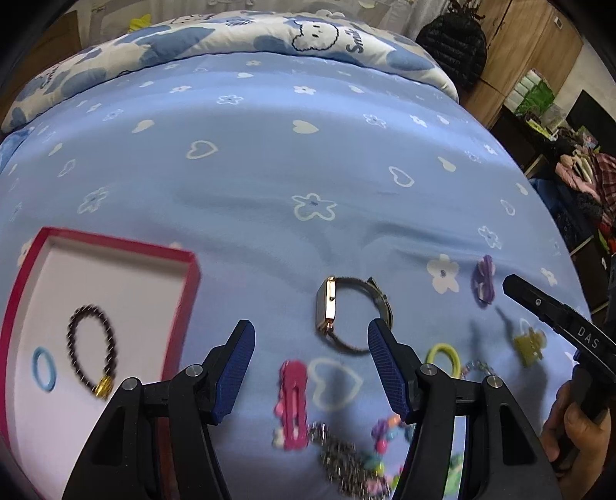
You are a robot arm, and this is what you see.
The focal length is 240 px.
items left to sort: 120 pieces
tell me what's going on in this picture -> a black gripper is over a blue patterned bedsheet with a watch, some clips and bracelets scattered on it, and a red-rimmed tray sits on the left.
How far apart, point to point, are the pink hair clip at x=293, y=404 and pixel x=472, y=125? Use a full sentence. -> As the crow flies, the pink hair clip at x=293, y=404 to pixel x=472, y=125 is 79.2 centimeters.
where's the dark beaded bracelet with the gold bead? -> it's in the white tray with the red rim, next to a small blue ring.
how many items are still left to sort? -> 120 pieces
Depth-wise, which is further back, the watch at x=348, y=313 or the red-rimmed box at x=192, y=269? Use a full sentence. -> Of the watch at x=348, y=313 and the red-rimmed box at x=192, y=269, the one farther from the camera is the watch.
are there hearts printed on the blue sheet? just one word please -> yes
